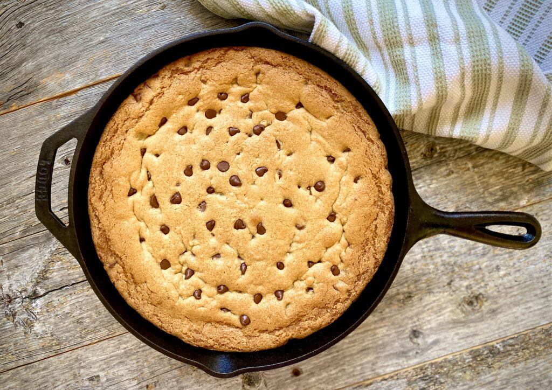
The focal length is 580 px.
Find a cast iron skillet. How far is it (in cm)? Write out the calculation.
Position in the image: (401, 188)
Opposite edges: (39, 180), (537, 234)
Apparent size = √((537 - 39)² + (234 - 180)²) = 501 px
Actual size ≈ 45.5 cm
Distance = focal length · actual size / apparent size = 580 · 45.5 / 501 = 52.7 cm
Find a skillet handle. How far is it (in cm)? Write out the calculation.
Position in the image: (47, 181)
Opposite edges: (55, 237), (63, 127)
Apparent size = √((63 - 55)² + (237 - 127)²) = 110 px
Actual size ≈ 9.8 cm
Distance = focal length · actual size / apparent size = 580 · 9.8 / 110 = 51.7 cm
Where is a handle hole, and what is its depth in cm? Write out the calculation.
Position in the image: (62, 180)
Opposite edges: (59, 217), (67, 141)
Apparent size = √((67 - 59)² + (217 - 141)²) = 76 px
Actual size ≈ 7.8 cm
Distance = focal length · actual size / apparent size = 580 · 7.8 / 76 = 59.5 cm
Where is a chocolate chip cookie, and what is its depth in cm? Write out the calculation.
Position in the image: (240, 199)
Opposite edges: (88, 203), (391, 192)
Apparent size = √((391 - 88)² + (203 - 192)²) = 303 px
Actual size ≈ 28.0 cm
Distance = focal length · actual size / apparent size = 580 · 28.0 / 303 = 53.6 cm
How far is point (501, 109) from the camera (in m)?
0.56
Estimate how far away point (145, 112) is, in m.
0.53
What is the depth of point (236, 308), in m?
0.54
